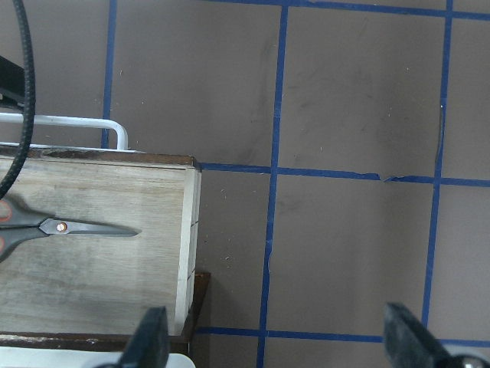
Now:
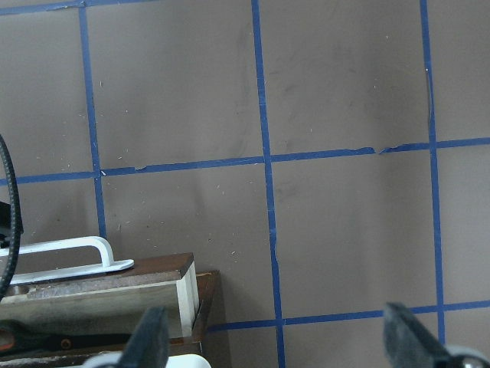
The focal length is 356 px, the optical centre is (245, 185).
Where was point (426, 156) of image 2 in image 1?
[429, 190]
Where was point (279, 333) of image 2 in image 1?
[260, 344]
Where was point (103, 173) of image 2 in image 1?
hidden
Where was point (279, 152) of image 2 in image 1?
[287, 165]
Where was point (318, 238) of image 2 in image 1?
[312, 255]
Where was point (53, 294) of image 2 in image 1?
moved
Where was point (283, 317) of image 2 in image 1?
[267, 328]
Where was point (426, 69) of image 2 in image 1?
[441, 105]
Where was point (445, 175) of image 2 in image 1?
[445, 212]
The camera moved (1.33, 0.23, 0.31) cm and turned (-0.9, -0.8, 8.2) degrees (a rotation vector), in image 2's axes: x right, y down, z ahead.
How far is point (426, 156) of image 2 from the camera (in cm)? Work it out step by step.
Same point in image 1: (429, 190)
Lens distortion: small
Without the rotation = (429, 190) rotated by (0.9, 0.8, -8.2) degrees = (434, 158)
Shift in x = 434 − 426 = 8 px, too small to triangulate
Estimated depth ≈ 51.1 cm
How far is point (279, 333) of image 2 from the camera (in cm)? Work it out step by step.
Same point in image 1: (260, 344)
Lens distortion: small
Without the rotation = (260, 344) rotated by (0.9, 0.8, -8.2) degrees = (287, 333)
Shift in x = 287 − 279 = 8 px, too small to triangulate
Estimated depth ≈ 52.4 cm
